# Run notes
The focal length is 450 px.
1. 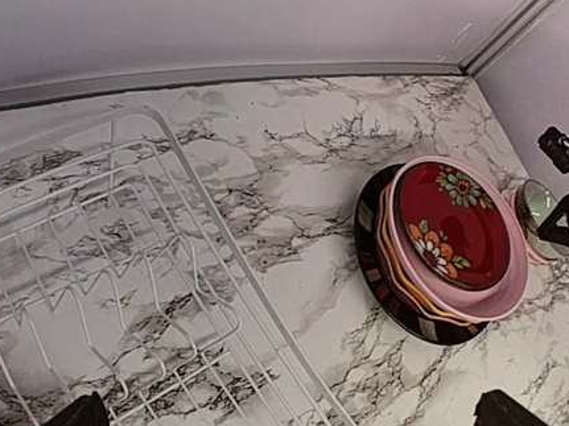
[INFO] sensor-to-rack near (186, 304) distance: 38.2 cm
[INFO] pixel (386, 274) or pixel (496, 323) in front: pixel (386, 274)
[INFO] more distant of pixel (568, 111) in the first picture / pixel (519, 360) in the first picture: pixel (568, 111) in the first picture
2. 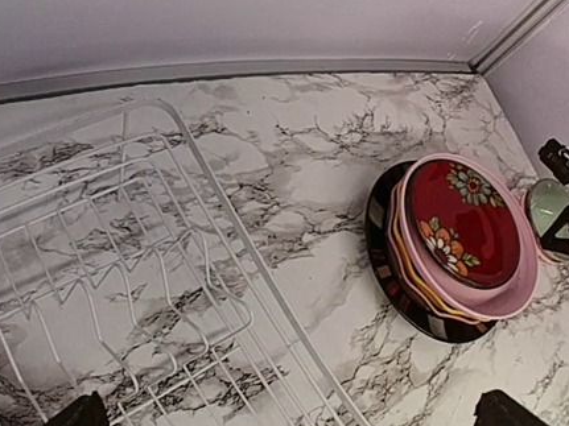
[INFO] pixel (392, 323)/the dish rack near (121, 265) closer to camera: the dish rack near (121, 265)
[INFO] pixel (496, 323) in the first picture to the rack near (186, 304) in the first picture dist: 39.0 cm
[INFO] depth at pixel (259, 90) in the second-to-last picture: 51.8 cm
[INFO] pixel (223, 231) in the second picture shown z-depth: 41.8 cm
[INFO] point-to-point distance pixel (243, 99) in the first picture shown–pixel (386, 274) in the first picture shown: 25.3 cm
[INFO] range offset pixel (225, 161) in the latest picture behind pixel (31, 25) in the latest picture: 10.2 cm
